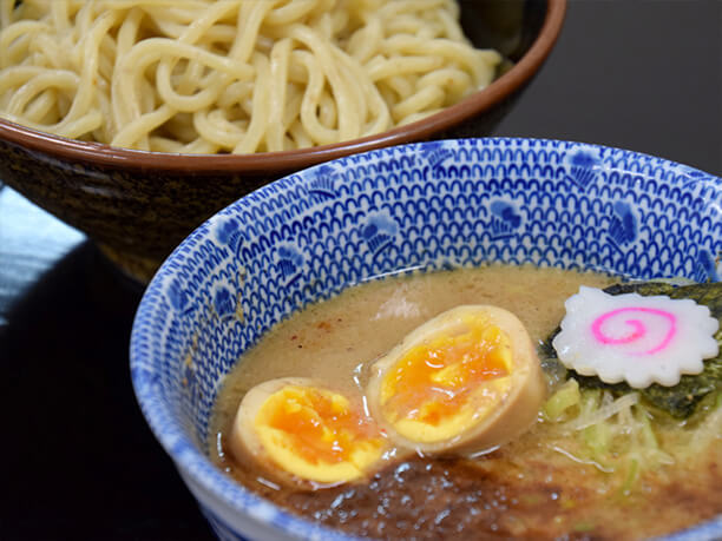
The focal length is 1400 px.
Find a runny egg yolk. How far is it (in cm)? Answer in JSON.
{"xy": [316, 434], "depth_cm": 36.5}
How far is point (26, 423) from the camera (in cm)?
45.3
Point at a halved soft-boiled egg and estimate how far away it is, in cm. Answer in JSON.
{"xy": [459, 383], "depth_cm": 37.4}
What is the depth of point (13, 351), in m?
0.49
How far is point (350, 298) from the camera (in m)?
0.43
